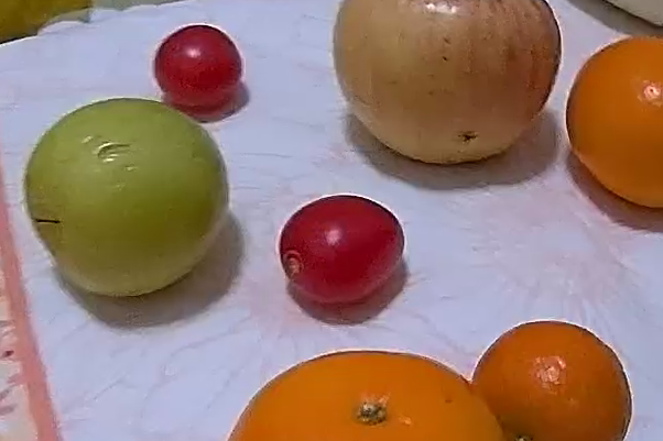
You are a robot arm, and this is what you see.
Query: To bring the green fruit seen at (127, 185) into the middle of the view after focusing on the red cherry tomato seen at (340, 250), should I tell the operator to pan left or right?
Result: Left
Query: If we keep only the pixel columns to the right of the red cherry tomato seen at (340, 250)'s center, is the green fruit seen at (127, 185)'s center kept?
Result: No
